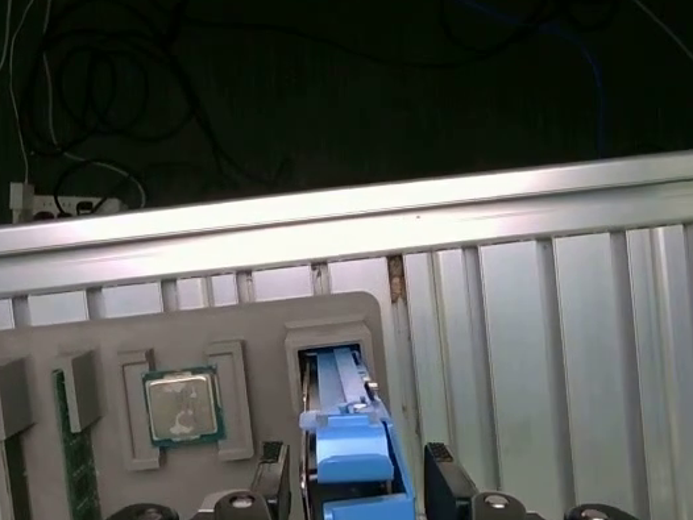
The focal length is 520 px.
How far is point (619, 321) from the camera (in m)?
0.278
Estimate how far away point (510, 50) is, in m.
1.104
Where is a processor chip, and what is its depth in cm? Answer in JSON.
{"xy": [183, 407], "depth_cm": 25.5}
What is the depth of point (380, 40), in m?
1.098
